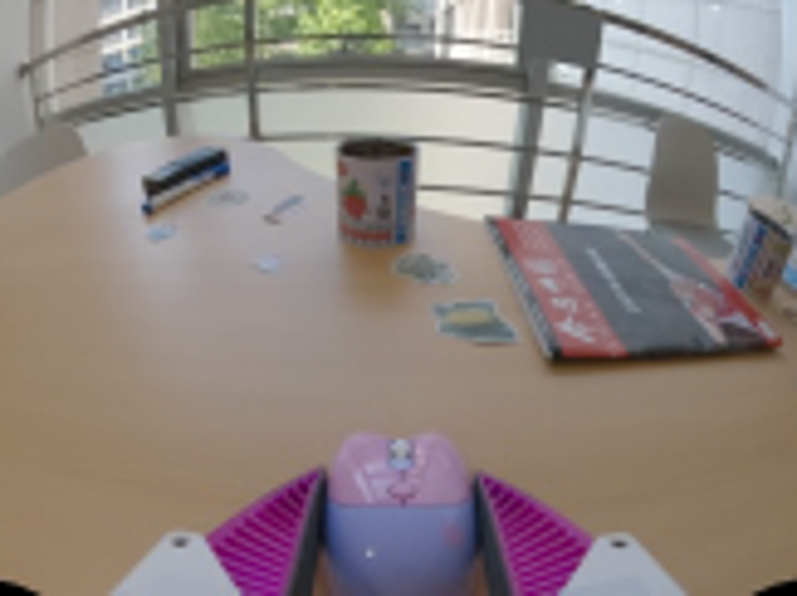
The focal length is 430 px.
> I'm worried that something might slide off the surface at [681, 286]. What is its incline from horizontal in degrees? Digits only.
0
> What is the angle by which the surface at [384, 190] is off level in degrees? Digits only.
86
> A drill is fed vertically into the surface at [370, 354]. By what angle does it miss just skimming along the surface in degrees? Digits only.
90
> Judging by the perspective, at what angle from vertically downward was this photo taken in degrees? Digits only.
54
